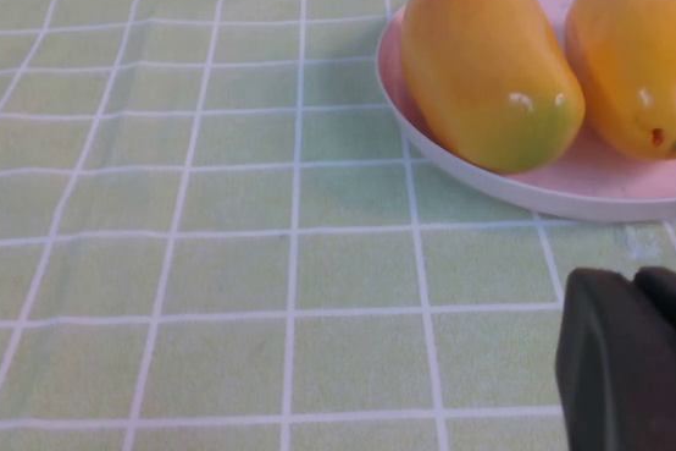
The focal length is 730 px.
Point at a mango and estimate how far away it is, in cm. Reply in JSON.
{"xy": [491, 81], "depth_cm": 27.1}
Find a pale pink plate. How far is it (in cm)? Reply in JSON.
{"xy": [591, 185], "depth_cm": 30.0}
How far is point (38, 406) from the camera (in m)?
0.24
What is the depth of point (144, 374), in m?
0.25
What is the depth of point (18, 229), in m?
0.30
